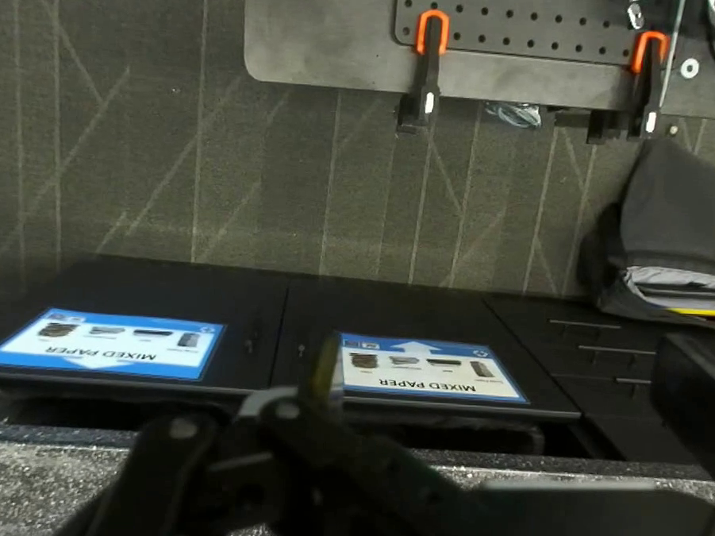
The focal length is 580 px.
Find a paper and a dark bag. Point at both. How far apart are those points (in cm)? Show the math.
Paper: pixel (71, 341), depth ≈ 86.5 cm
Dark bag: pixel (670, 261), depth ≈ 131.5 cm
Gap across the image ≈ 111.4 cm
Depth gap = 131.5 − 86.5 = 45.0 cm
Total distance = √(gap across the image² + depth gap²) = √(111.4² + 45.0²) = 120.1 cm
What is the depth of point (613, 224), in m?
1.44
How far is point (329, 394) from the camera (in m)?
0.13
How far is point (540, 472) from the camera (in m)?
0.66
